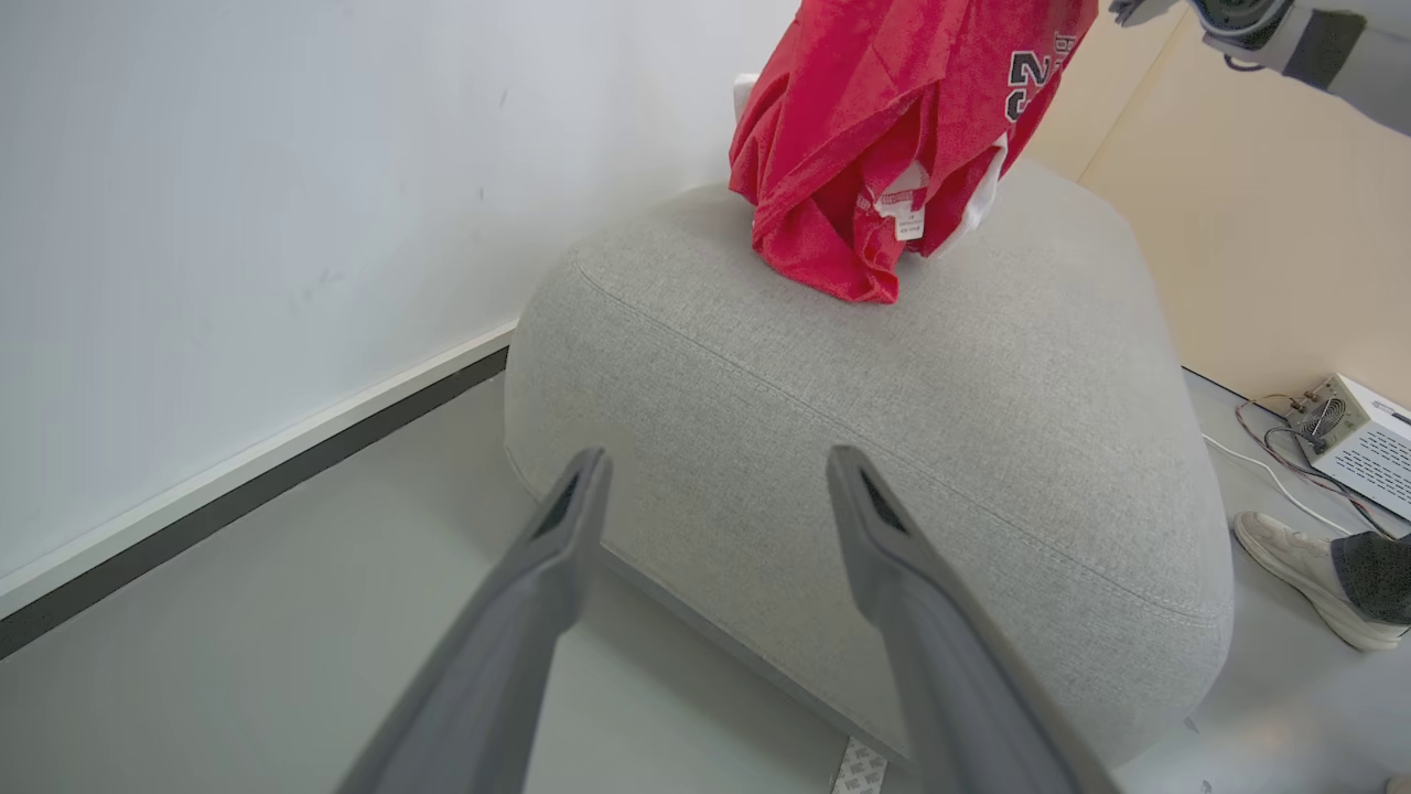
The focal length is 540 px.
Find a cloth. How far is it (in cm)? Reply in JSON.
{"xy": [904, 89], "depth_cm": 30.3}
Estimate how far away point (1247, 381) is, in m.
1.259
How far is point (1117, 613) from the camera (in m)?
0.305
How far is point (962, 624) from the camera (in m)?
0.067
